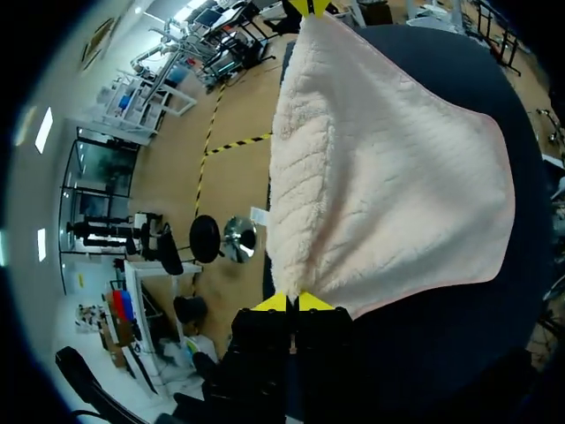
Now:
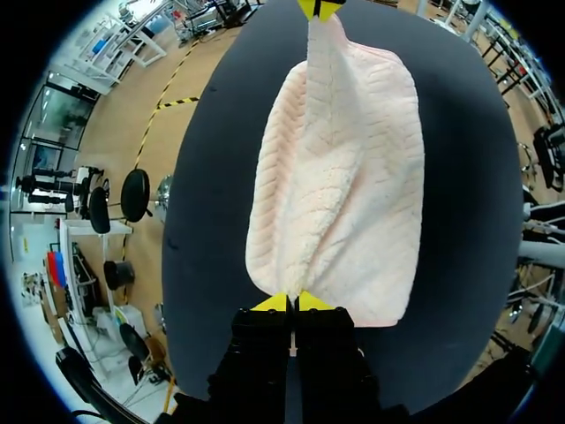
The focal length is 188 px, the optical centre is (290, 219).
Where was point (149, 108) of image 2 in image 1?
[197, 155]
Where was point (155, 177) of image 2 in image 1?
[221, 220]
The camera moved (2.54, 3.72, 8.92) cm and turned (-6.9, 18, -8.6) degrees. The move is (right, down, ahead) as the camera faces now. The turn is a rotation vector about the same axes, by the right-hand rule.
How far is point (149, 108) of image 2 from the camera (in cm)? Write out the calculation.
Same point in image 1: (197, 155)
Lens distortion: too large to triangulate
Estimated depth ≈ 119.1 cm
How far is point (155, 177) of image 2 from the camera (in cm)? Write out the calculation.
Same point in image 1: (221, 220)
Lens distortion: too large to triangulate
Estimated depth ≈ 113.5 cm
